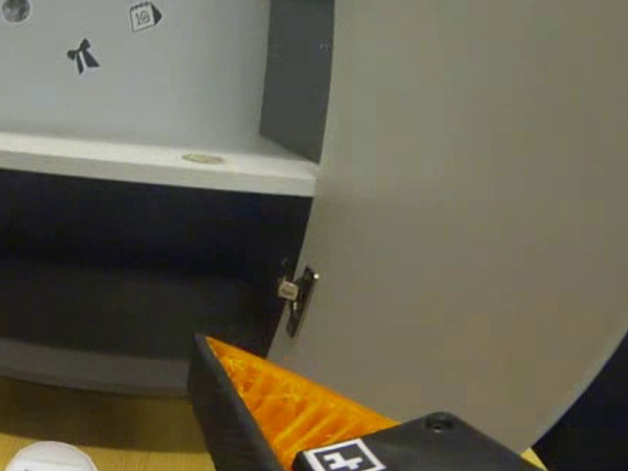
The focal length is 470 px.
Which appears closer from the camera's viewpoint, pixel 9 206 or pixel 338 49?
pixel 338 49

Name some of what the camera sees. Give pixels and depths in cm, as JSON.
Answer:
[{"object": "shoe cabinet", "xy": [79, 57], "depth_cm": 45.3}]

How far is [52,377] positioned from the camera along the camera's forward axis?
30.6cm

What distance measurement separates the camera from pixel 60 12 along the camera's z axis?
0.421 m

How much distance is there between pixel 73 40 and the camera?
1.448ft

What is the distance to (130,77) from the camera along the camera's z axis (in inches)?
19.19

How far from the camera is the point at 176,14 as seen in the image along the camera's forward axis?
47.8cm

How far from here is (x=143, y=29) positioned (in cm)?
47.0

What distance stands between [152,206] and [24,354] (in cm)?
28.5

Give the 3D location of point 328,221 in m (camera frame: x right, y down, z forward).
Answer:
(0.010, -0.010, 0.315)

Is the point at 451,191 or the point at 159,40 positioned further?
the point at 159,40

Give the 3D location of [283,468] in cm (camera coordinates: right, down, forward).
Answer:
(0.1, 5.7, 8.9)

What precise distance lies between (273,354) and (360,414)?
0.857 feet

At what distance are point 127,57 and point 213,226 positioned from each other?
267 mm

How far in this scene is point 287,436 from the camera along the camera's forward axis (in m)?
0.104

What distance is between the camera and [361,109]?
0.276m

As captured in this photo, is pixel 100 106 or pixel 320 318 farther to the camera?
pixel 100 106

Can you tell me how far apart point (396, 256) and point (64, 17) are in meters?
0.486
